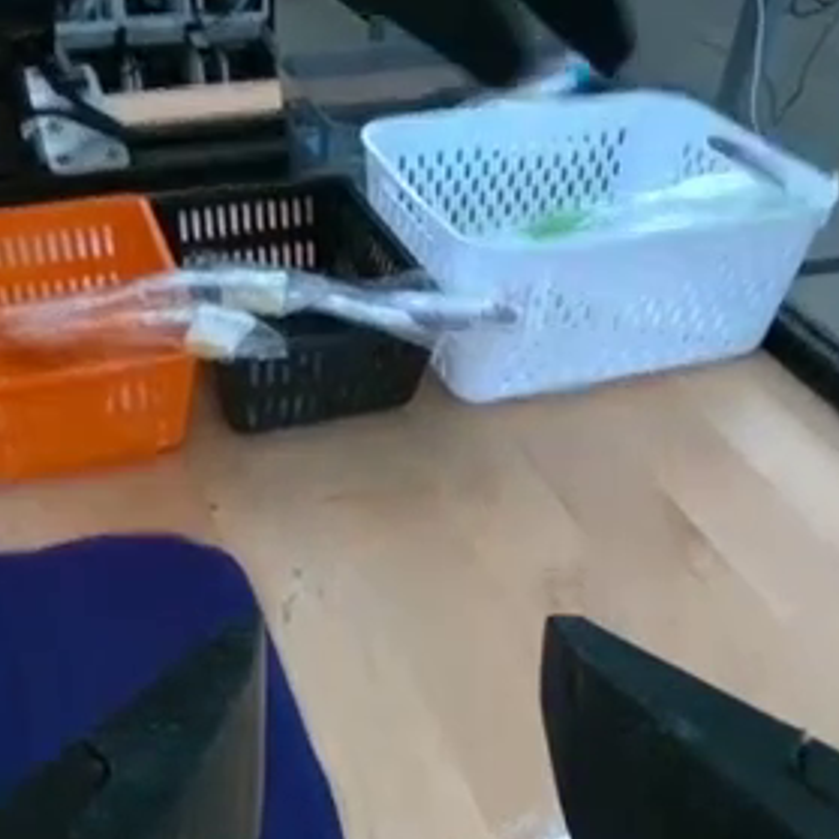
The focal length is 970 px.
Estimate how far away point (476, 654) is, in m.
0.343
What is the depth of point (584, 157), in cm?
53.9
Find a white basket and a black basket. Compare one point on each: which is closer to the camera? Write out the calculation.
White basket: pixel (651, 302), depth: about 43.7 cm
Black basket: pixel (305, 227), depth: about 52.5 cm
Depths: 43.7 < 52.5
Answer: white basket
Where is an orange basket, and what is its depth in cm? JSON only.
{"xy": [70, 410], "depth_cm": 38.8}
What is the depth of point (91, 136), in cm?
62.3
